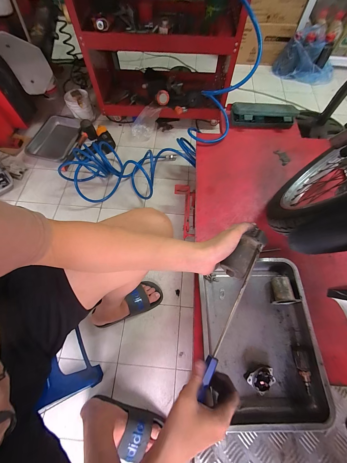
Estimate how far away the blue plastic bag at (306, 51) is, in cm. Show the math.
Edge pixels: (271, 69), (333, 69)
Actual size ≈ 41.5 cm
Size in pixels = 333 - 271 = 62 px
Focal length ≈ 200 px
Distance = focal length × actual size / size in pixels = 200 × 41.5 / 62 = 133.9 cm
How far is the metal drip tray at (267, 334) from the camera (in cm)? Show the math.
Edge pixels: (260, 258), (308, 430)
Actual size ≈ 48.6 cm
Size in pixels = √((308 - 260)² + (430 - 258)²) = 179 px
Distance = focal length × actual size / size in pixels = 200 × 48.6 / 179 = 54.3 cm
